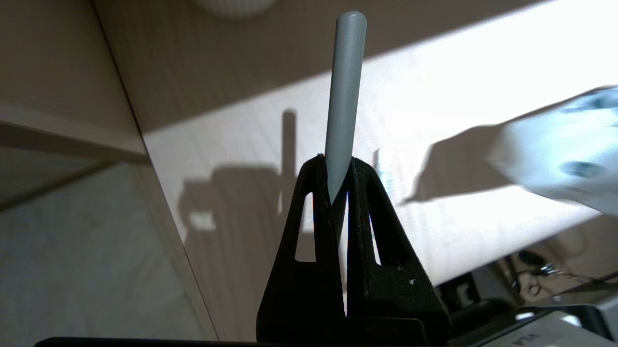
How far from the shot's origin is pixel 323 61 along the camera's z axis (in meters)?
0.252

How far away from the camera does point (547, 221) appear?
0.277 metres

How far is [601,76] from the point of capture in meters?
0.277

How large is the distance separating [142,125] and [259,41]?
0.110 meters

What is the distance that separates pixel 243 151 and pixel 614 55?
1.108 ft

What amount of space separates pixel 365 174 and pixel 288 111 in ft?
0.485

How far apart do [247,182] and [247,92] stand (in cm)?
7.0

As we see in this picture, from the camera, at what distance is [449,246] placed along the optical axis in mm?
265

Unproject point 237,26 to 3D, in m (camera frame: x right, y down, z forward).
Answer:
(-0.055, -0.119, 0.245)

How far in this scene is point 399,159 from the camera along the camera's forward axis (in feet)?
0.847

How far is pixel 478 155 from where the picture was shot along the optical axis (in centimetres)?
26.5

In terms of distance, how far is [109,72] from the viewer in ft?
0.748

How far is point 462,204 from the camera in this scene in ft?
0.867

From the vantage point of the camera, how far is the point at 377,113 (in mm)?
256

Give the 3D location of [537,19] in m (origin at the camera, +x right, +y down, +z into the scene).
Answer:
(0.201, -0.139, 0.271)

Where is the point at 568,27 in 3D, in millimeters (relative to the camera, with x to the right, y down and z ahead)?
(230, -133, 273)

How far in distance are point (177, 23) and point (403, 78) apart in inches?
7.22

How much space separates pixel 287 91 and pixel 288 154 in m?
0.050
